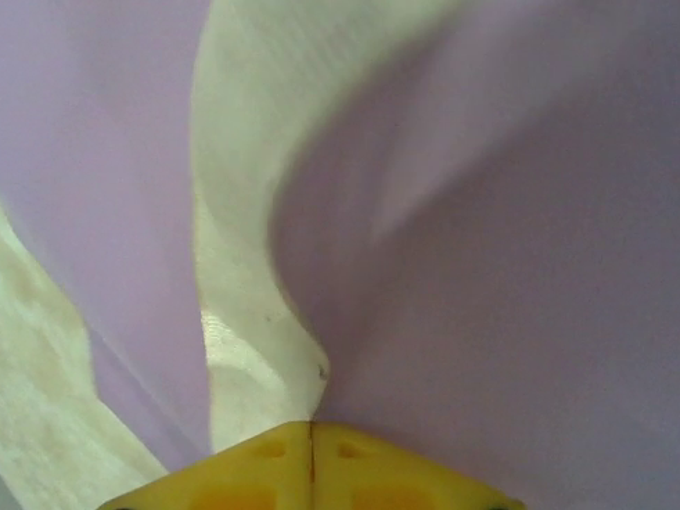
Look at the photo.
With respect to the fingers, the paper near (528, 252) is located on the right.
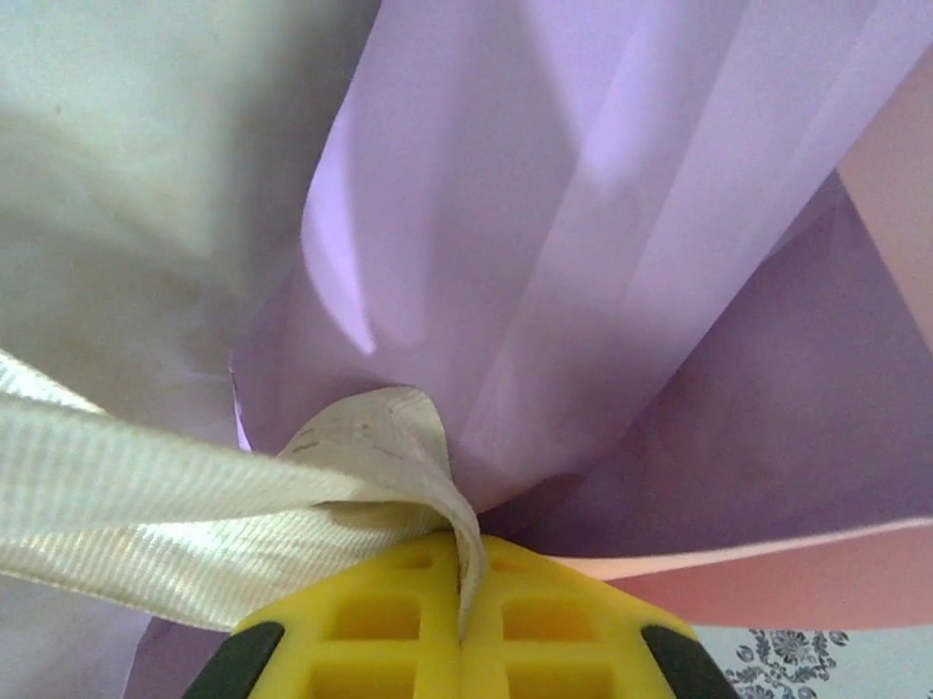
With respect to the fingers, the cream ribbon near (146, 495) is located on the left.
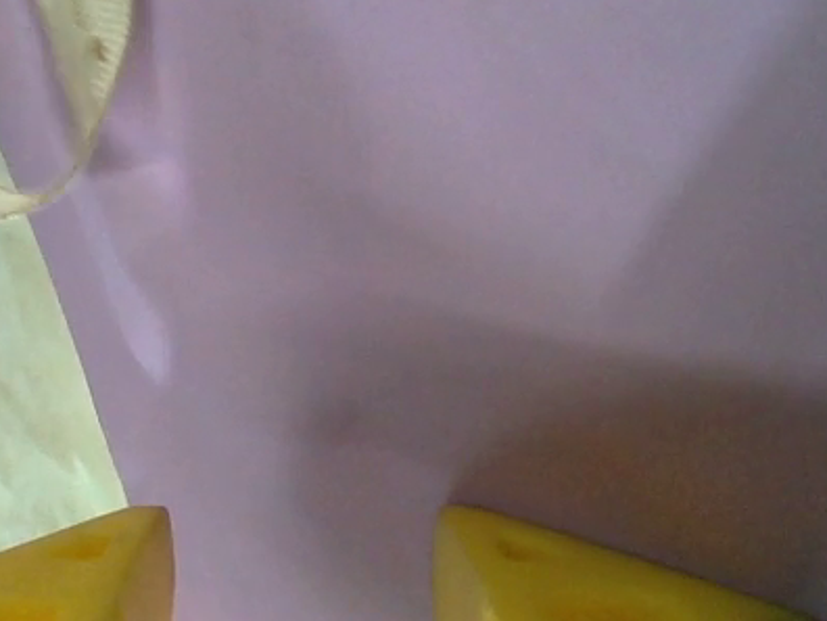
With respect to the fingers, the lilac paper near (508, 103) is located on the right.
